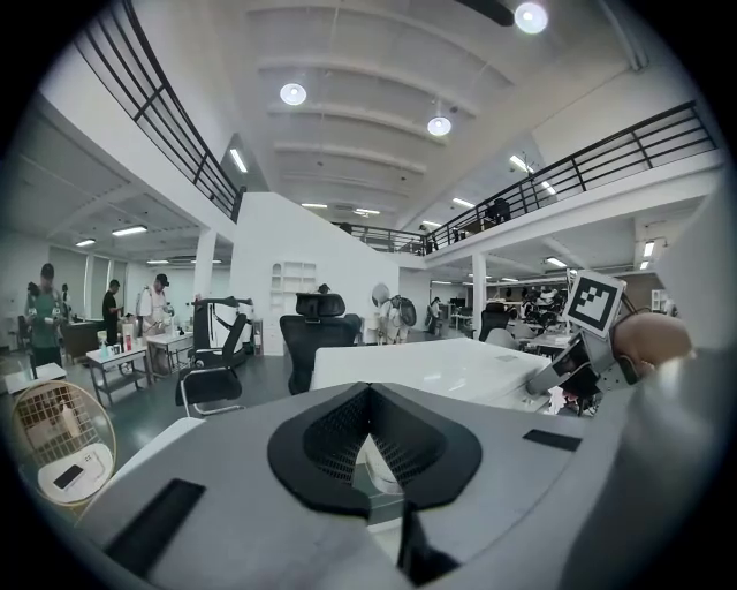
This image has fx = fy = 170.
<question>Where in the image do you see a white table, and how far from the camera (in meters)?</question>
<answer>426,362, 0.30m</answer>
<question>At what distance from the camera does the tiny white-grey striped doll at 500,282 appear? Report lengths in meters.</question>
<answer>I can't tell, because I don't see any tiny white-grey striped doll.</answer>
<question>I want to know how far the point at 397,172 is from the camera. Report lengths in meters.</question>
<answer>I'd say 6.03m.</answer>
